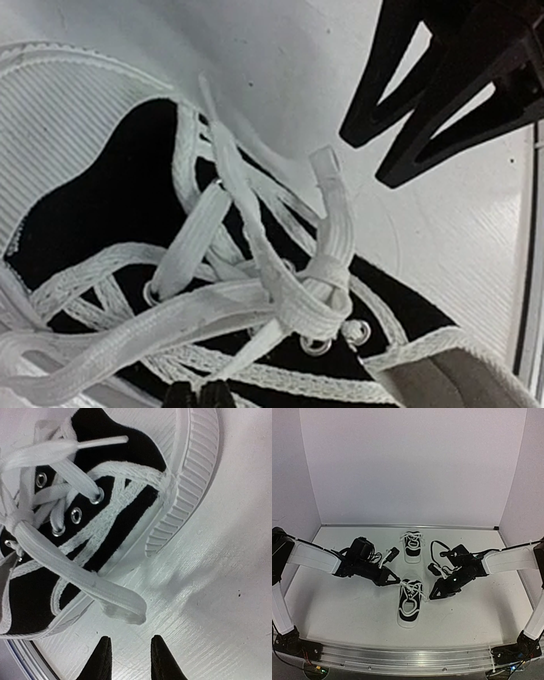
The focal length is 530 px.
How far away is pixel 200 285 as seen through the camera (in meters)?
0.141

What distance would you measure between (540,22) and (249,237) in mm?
116

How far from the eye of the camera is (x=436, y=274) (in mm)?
286

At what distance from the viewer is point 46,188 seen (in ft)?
0.423

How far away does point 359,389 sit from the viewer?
5.55 inches

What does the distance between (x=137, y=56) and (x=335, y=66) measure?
0.394 feet

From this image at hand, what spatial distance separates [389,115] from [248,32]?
83 millimetres

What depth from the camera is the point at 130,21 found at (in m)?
0.207

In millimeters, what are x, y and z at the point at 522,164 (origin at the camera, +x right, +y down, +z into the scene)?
(203, -26, 398)

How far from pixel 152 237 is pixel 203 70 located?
10.5 centimetres

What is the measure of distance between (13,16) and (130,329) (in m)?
0.131

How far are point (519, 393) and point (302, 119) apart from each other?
0.510 ft

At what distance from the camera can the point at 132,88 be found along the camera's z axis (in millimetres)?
154

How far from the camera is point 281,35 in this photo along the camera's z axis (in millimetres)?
262

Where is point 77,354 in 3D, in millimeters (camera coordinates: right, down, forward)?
(-47, 38, 122)

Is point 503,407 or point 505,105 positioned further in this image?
point 505,105

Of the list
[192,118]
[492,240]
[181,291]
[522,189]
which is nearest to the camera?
[181,291]

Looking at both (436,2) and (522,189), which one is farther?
(522,189)

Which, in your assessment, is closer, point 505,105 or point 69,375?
point 69,375

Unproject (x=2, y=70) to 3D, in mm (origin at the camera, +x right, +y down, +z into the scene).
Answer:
(-74, -35, 129)

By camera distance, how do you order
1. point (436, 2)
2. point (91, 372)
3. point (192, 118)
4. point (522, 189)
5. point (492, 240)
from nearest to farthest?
point (91, 372)
point (192, 118)
point (436, 2)
point (492, 240)
point (522, 189)

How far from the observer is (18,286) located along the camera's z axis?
0.403ft

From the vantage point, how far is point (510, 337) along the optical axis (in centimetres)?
32.0
